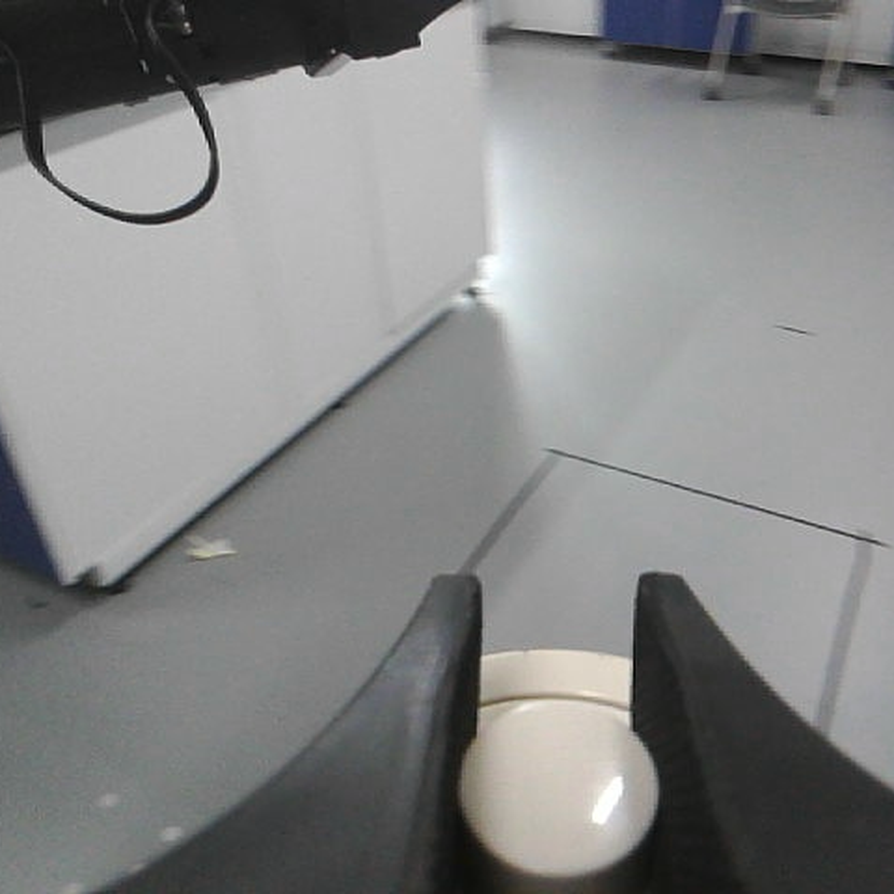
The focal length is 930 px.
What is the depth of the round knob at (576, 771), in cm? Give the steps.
Real size ≈ 1.6 cm
Edge pixels: (462, 771), (656, 771)
Size in the image = 656 - 462 = 194 px
Distance = focal length * real size / size in the image = 930 * 1.6 / 194 = 7.7 cm
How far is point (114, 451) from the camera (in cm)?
139.7
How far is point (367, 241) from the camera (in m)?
1.78
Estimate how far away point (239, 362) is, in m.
1.57
